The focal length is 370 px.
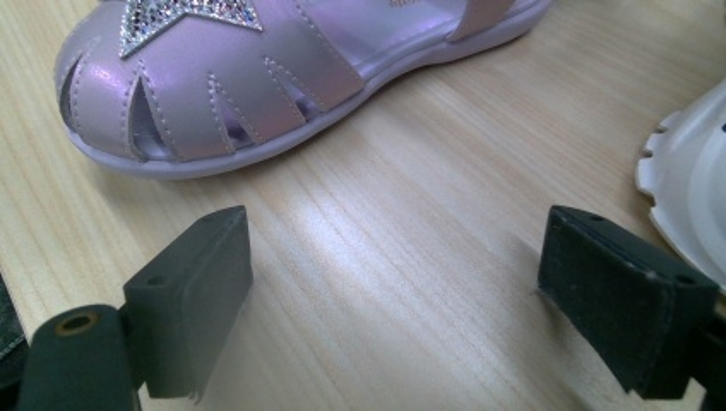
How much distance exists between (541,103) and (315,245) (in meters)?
0.095

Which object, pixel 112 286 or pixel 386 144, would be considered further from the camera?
pixel 386 144

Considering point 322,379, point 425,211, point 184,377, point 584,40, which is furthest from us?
point 584,40

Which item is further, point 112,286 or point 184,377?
point 112,286

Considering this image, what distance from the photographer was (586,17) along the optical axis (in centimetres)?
15.5

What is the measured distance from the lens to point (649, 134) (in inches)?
4.91

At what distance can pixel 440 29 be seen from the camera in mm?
129

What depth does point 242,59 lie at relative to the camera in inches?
3.70

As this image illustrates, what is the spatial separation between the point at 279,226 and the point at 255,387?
0.043 metres

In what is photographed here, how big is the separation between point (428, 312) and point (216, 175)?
78 millimetres

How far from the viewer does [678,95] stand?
13.3 centimetres

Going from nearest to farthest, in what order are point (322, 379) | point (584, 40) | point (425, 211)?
point (322, 379)
point (425, 211)
point (584, 40)

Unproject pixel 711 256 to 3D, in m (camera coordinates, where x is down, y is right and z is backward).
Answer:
(0.012, 0.082, -0.087)

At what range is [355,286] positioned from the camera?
0.101 metres

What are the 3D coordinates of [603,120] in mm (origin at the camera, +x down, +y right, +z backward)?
(-29, 84, -128)

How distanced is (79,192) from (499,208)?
0.131 metres

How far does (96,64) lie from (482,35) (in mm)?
121

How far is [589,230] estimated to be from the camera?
0.242 feet

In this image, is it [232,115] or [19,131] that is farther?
[19,131]

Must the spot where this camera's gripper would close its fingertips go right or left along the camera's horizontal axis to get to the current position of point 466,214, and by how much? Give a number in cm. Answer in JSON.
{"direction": "right", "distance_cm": 2.2}

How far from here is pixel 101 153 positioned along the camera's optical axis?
0.324ft

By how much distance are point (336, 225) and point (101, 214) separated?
0.237 feet

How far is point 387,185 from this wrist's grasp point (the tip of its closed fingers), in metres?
0.013

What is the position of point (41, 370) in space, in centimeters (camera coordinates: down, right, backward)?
(2.2, -4.2, -4.9)

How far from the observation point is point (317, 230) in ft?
0.359

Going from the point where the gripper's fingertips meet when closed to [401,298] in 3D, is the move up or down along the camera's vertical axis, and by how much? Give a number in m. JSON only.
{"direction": "down", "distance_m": 0.018}

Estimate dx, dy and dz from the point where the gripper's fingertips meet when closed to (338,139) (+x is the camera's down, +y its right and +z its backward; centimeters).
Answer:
(-2.9, -1.7, -1.4)
